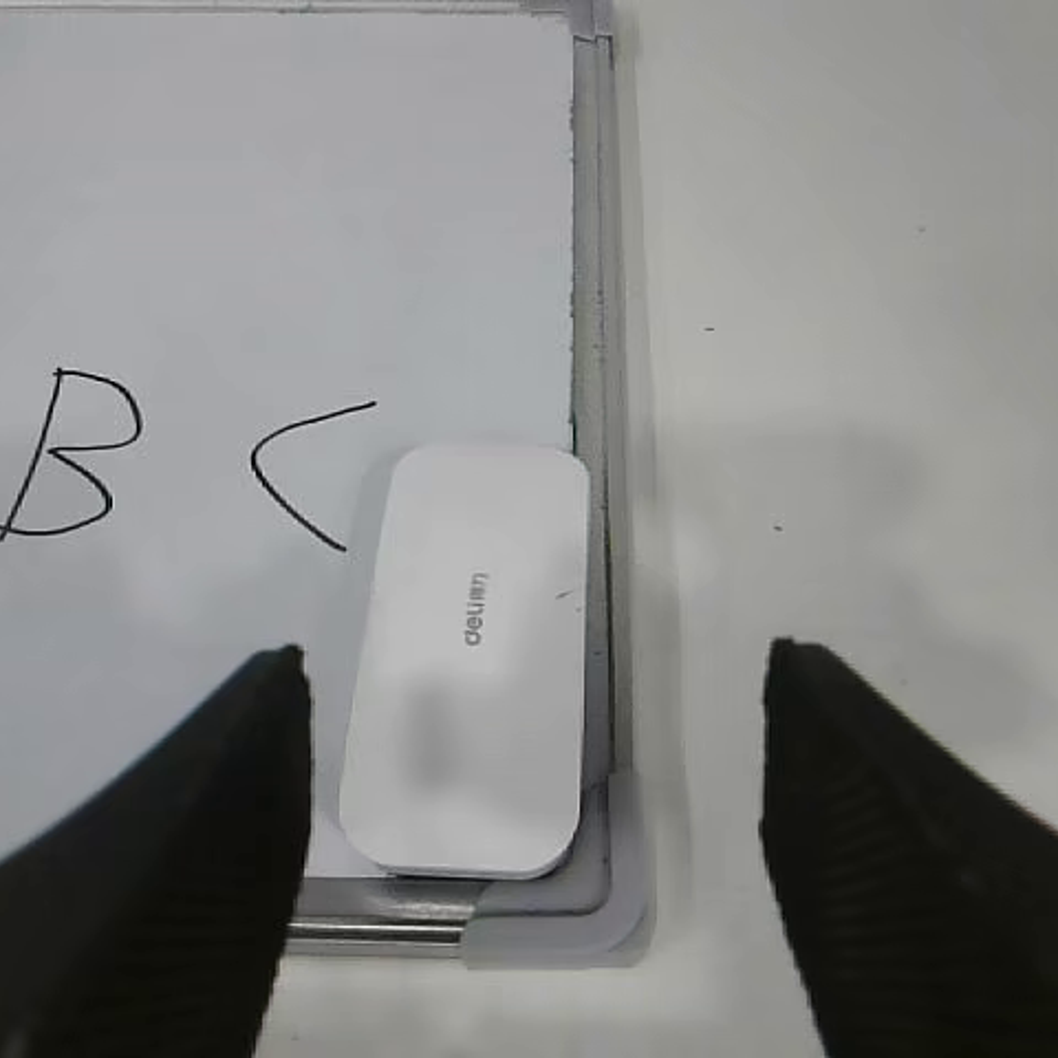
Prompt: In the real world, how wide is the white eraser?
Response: I'd put it at 2.4 in.

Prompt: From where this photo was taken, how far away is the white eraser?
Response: Looks like 11.6 in.

